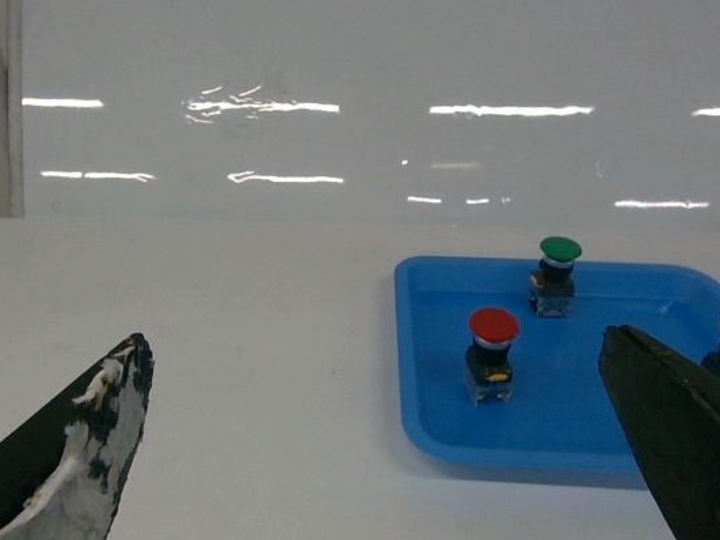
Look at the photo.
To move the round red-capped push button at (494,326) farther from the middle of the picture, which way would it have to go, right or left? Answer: Right.
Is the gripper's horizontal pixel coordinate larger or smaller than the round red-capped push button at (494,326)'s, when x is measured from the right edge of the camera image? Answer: Larger.
